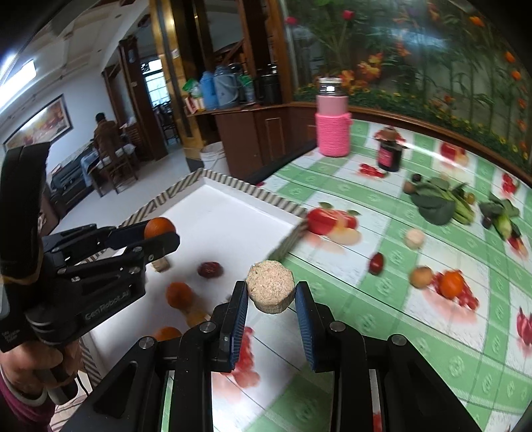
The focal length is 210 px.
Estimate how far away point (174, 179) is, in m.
2.30
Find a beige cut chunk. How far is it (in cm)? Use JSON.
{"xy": [270, 282], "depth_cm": 11.5}
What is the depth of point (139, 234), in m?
0.17
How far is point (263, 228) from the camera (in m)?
0.29
